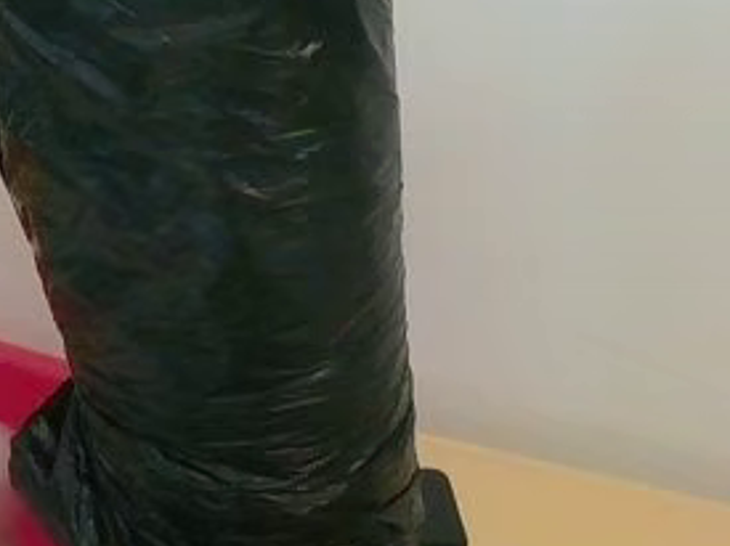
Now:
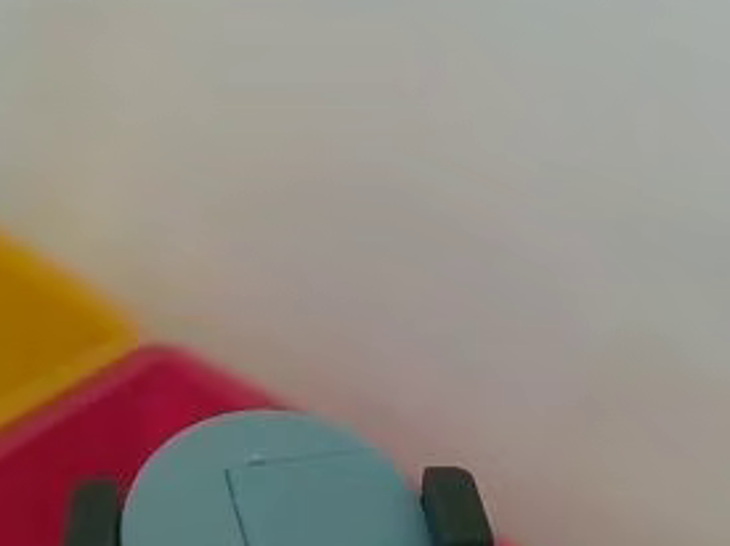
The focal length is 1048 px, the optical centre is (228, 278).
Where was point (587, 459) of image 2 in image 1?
hidden
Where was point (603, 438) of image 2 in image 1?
hidden
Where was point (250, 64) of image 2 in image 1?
out of view
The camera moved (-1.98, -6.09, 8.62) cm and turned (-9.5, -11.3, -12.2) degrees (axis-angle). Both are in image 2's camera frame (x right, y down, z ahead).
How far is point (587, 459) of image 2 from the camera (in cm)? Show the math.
Same point in image 1: hidden, so can't triangulate
Estimated depth ≈ 40.0 cm
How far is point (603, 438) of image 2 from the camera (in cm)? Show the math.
Same point in image 1: hidden, so can't triangulate
Estimated depth ≈ 39.3 cm
